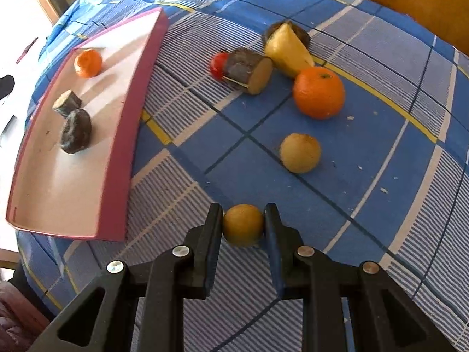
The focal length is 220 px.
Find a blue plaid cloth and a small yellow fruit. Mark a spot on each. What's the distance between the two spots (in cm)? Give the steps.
Blue plaid cloth: pixel (418, 184), depth ≈ 12.2 cm
Small yellow fruit: pixel (300, 151), depth ≈ 12.9 cm
Gap in the image plane ≈ 10.0 cm
Depth gap = 12.9 − 12.2 = 0.7 cm
Total distance = √(gap in the image plane² + depth gap²) = √(10.0² + 0.7²) = 10.0 cm
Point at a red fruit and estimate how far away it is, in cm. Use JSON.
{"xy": [218, 60], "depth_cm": 17.5}
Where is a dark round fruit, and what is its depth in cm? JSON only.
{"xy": [77, 128], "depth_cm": 15.7}
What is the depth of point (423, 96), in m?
0.153
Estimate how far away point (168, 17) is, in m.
0.279
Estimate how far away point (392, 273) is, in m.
0.099
